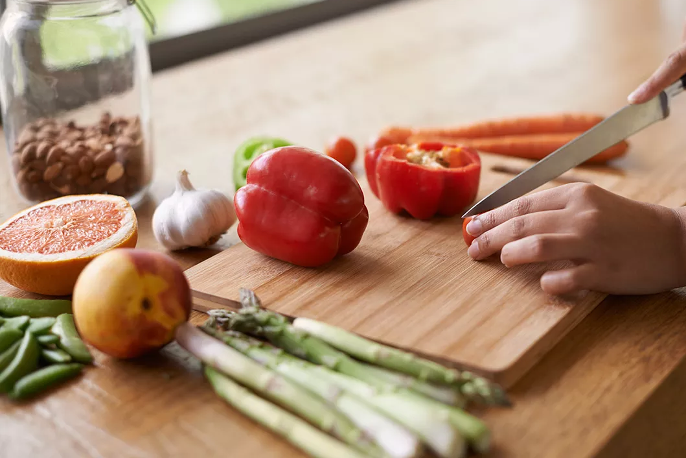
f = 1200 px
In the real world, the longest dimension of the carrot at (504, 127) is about 19.5 cm.
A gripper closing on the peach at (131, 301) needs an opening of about 6.8 cm.
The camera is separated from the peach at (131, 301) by 68.2 cm.
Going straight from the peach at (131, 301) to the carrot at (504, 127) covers 47.8 cm.
